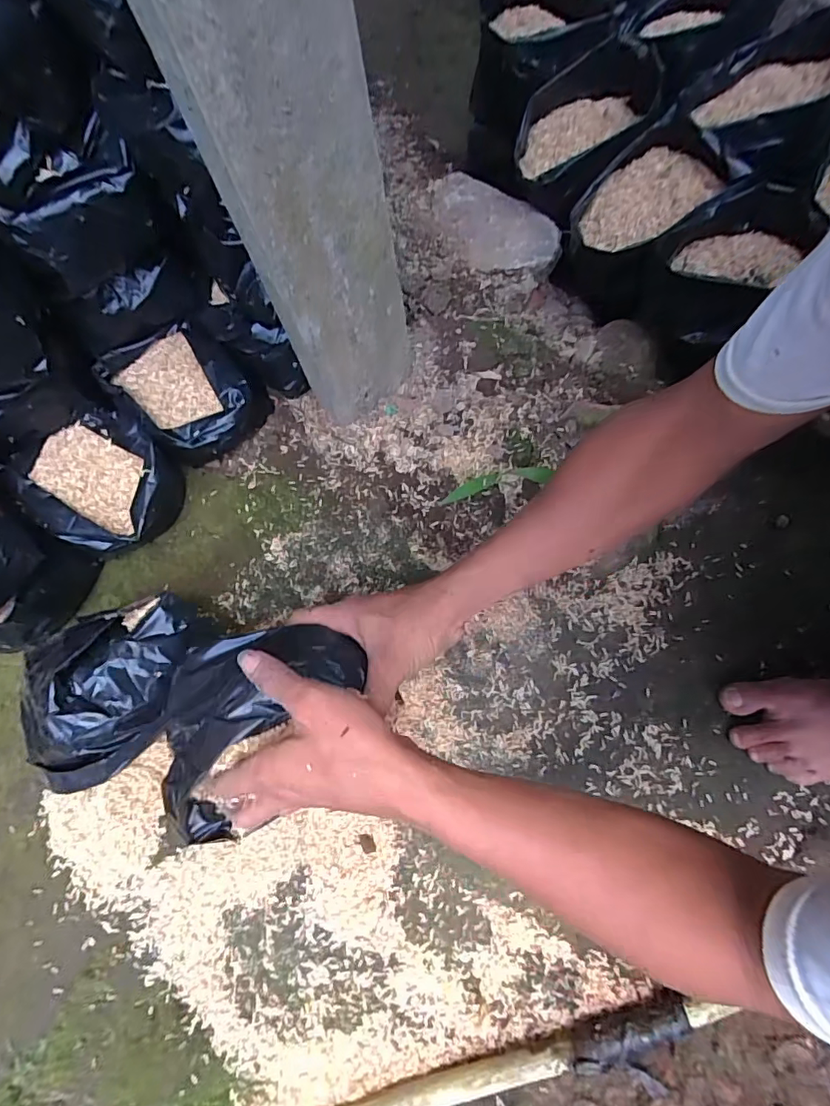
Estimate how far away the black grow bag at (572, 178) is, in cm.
62.6
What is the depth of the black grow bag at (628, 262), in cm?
59.8
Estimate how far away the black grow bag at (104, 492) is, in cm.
54.3
